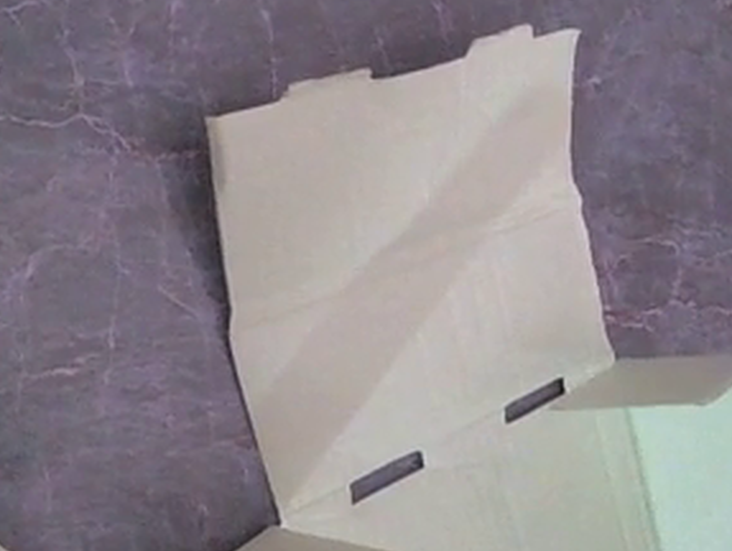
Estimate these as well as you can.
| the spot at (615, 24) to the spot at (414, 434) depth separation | 39 millimeters |
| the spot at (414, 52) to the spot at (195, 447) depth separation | 32 millimeters |
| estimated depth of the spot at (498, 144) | 233 millimeters |
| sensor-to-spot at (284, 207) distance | 204 millimeters |
